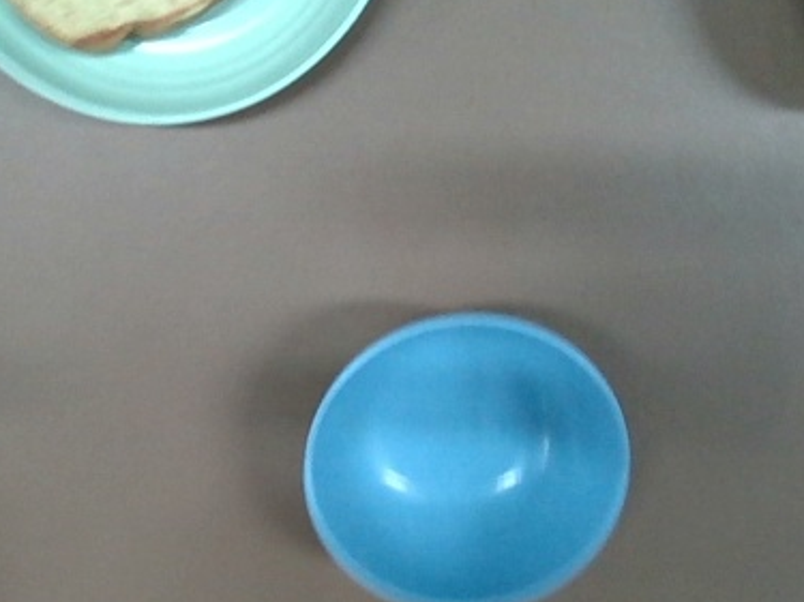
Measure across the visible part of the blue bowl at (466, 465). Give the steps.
Actual size ≈ 13.6 cm
Opposite edges: (305, 464), (629, 464)
Size in the image = 629 − 305 = 324 px
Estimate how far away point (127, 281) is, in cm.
38.7
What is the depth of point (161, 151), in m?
0.370
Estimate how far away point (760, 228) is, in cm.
37.3
